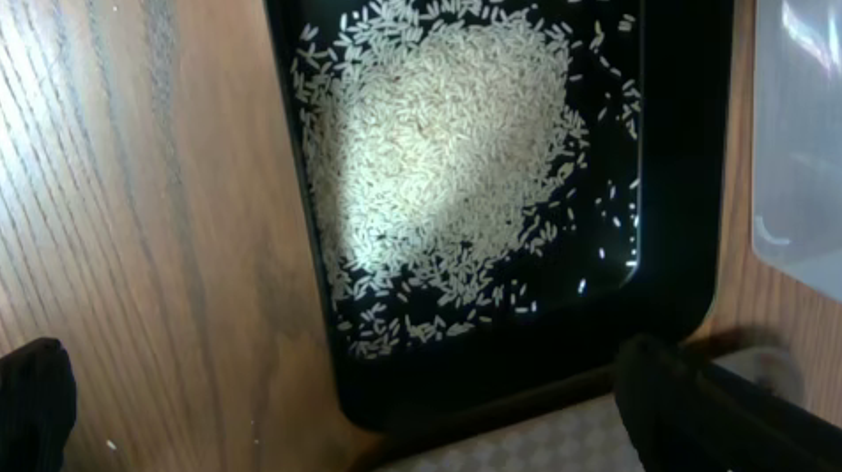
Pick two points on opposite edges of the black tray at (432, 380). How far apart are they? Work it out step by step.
Physical size ~ 19.2 cm
Edges: (292, 137), (722, 137)
Apparent size = 722 - 292 = 430 px
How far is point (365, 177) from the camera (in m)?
0.26
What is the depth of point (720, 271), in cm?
32.4
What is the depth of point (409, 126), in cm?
25.4
